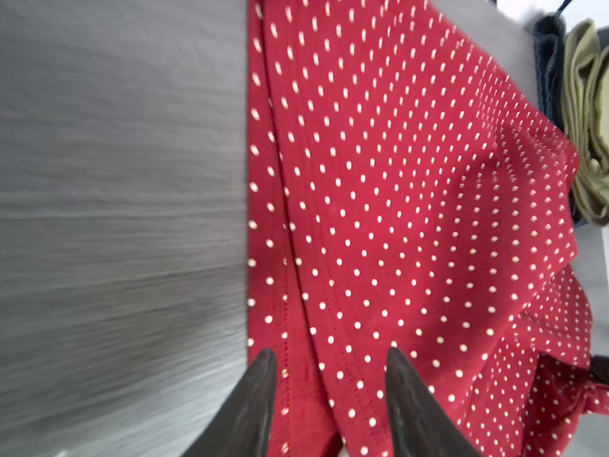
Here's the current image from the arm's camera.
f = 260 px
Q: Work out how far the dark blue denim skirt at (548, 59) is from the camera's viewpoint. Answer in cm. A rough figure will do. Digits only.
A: 31
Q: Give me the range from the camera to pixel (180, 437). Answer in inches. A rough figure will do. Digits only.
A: 4
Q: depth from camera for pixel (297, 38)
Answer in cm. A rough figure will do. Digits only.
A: 14
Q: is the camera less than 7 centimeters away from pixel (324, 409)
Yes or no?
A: No.
